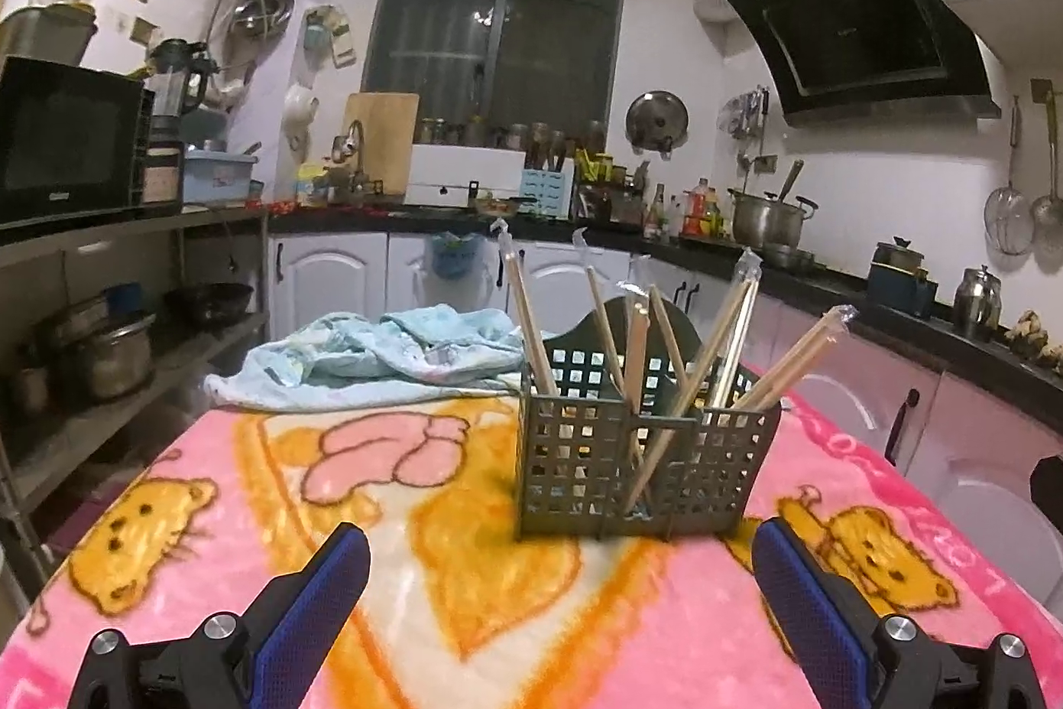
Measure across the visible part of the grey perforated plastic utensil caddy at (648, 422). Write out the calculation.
Physical span ≈ 15.4 cm
Edge pixels: (645, 534), (652, 325)
Span in the image = √((652 − 645)² + (534 − 325)²) = 209 px
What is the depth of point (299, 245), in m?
1.323
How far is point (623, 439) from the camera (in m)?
0.295
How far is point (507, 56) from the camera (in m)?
1.761
